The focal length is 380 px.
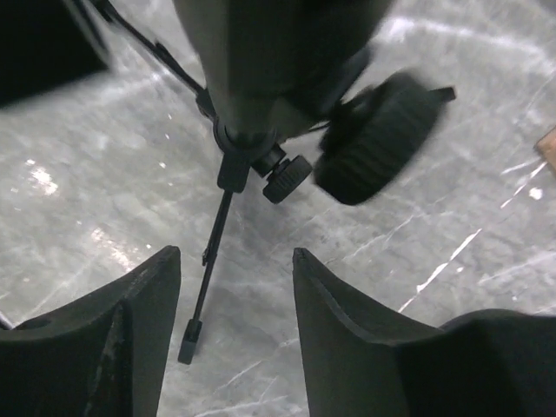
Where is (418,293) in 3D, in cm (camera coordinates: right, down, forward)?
(7.8, 4.7, 21.7)

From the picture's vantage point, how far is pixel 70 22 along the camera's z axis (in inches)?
7.48

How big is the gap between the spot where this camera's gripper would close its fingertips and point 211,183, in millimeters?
64

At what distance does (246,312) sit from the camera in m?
0.206

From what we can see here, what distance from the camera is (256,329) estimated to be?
207mm

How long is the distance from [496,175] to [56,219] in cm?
24.4

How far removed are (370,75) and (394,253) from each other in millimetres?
99

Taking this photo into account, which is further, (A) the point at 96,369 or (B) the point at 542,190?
(B) the point at 542,190

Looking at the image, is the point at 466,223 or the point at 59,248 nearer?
the point at 59,248

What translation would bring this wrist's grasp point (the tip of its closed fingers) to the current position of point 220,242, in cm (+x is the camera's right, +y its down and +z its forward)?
(-1.4, 0.1, 5.4)

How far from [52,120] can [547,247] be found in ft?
0.929

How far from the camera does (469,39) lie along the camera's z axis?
0.707 ft

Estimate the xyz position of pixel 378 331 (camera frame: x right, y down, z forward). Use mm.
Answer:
(18, 22, 69)

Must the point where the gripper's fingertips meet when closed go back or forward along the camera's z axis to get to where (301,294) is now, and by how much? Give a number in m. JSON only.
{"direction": "back", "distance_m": 0.033}

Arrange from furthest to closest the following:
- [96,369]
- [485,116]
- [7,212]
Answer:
[485,116], [7,212], [96,369]

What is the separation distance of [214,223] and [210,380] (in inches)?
3.45

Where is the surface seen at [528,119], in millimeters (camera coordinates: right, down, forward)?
(140, -50, 221)

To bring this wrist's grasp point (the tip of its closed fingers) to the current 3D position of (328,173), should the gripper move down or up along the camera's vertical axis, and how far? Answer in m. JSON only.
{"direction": "up", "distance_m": 0.024}

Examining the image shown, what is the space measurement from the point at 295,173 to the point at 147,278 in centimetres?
7.0

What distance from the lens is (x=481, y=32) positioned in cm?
21.6

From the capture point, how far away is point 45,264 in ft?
0.631

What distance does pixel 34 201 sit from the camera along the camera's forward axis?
191 millimetres

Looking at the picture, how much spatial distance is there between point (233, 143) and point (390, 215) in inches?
4.53

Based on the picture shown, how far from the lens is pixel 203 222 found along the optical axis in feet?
0.661

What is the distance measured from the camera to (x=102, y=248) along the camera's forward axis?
0.641 feet

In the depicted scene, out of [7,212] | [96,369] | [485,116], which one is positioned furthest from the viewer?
[485,116]
